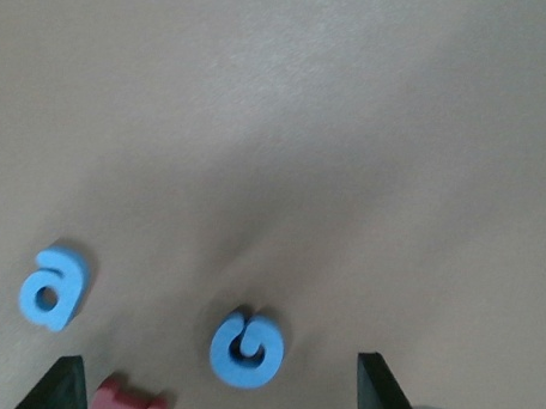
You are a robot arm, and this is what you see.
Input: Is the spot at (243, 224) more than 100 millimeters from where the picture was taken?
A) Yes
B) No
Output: A
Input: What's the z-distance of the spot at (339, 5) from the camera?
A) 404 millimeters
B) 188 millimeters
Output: B
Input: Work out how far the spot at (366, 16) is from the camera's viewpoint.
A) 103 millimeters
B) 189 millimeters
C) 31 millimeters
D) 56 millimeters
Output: B
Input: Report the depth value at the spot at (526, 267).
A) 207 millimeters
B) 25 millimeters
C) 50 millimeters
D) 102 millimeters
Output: A
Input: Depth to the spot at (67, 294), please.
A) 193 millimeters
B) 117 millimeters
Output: A
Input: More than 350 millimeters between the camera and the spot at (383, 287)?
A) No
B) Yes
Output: A
